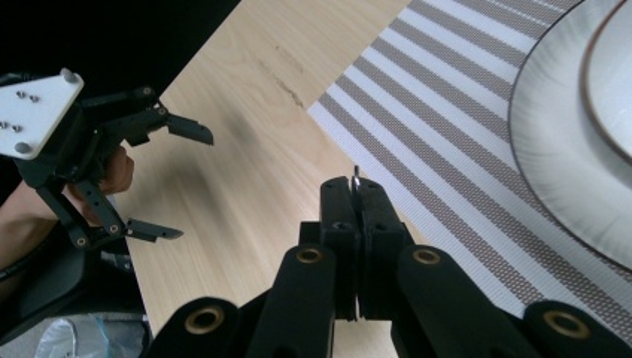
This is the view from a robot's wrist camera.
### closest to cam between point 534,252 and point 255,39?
Looks like point 534,252.

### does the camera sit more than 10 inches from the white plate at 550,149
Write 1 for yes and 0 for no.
0

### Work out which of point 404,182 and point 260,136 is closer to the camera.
Point 404,182, by the look of it.

